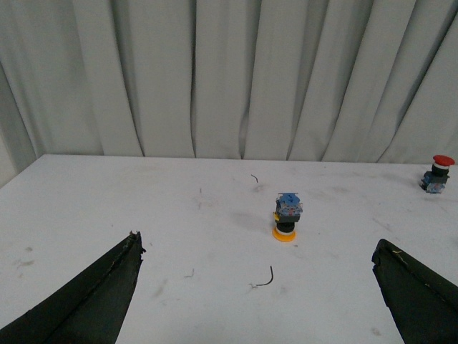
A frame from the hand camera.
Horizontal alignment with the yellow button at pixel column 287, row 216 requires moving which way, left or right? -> Right.
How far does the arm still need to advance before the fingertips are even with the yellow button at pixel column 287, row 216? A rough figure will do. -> 0.27 m.
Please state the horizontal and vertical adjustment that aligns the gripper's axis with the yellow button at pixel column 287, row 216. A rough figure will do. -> Right by 0.08 m; down by 0.20 m.
